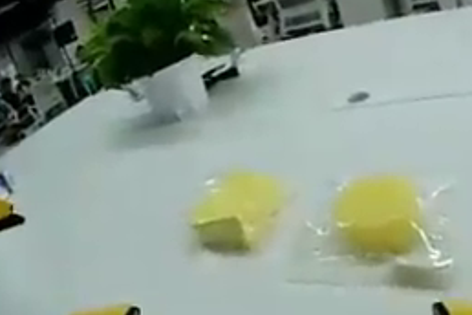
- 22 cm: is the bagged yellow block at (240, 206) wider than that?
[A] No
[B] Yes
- A
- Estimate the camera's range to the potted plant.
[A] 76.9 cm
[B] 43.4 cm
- A
